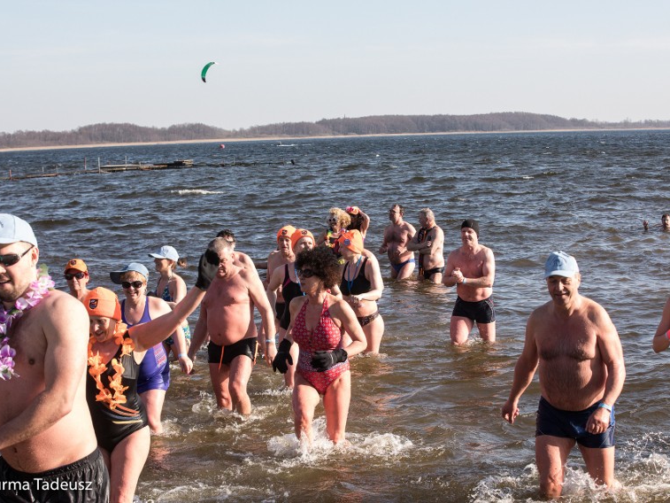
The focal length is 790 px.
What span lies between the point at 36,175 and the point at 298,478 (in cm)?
5883

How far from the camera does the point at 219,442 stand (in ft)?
23.6

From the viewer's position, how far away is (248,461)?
21.9 feet

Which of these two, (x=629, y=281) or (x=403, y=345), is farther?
(x=629, y=281)

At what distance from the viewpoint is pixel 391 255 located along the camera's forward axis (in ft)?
48.0

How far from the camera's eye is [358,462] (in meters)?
6.53

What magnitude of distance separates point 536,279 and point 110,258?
400 inches

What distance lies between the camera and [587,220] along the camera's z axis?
75.7ft

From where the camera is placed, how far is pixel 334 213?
31.4ft

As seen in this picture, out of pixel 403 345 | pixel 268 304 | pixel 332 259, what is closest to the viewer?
pixel 332 259

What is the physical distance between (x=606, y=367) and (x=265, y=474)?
9.43 ft

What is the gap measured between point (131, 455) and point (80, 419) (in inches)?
43.9

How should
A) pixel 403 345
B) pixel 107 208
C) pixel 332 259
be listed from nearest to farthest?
1. pixel 332 259
2. pixel 403 345
3. pixel 107 208

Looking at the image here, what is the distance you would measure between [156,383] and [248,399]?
1.35m

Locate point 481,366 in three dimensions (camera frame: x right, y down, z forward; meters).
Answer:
(1.73, 1.36, 9.30)

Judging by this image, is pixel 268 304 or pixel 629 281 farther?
pixel 629 281

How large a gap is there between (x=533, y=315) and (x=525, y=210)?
876 inches

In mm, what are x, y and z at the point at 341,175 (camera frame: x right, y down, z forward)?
(414, -5063, 52596)

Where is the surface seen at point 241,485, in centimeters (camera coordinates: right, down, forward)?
(-74, 185, 620)

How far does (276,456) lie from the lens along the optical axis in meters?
6.72

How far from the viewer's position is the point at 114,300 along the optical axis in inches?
191

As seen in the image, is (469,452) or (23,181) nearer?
(469,452)

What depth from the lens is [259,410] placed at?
7.96 metres
